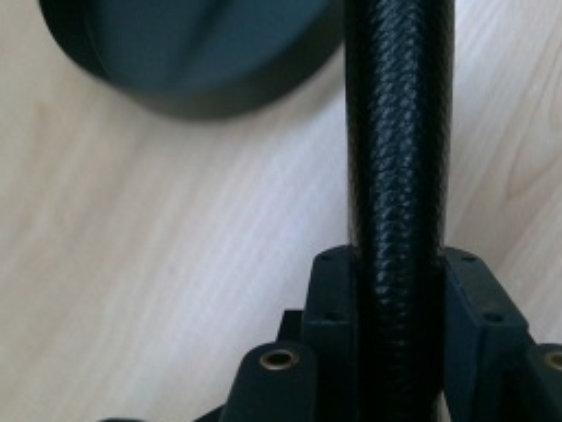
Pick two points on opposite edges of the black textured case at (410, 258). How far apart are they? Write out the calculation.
Actual span ≈ 1.7 cm
Edges: (357, 258), (442, 258)
Apparent span = 442 - 357 = 85 px
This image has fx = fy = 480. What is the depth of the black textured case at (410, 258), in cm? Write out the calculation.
Distance from the camera = focal length · actual span / apparent span = 480 · 1.7 / 85 = 9.6 cm
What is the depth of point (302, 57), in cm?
19.3
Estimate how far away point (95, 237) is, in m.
0.228
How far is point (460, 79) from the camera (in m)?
0.194
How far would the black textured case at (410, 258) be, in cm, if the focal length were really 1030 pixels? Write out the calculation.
Distance from the camera = focal length · actual span / apparent span = 1030 · 1.7 / 85 = 20.6 cm
